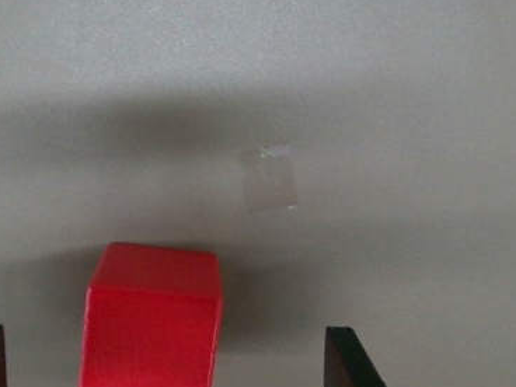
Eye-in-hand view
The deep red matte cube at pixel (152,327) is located 1.4 inches from the end effector's fingertips.
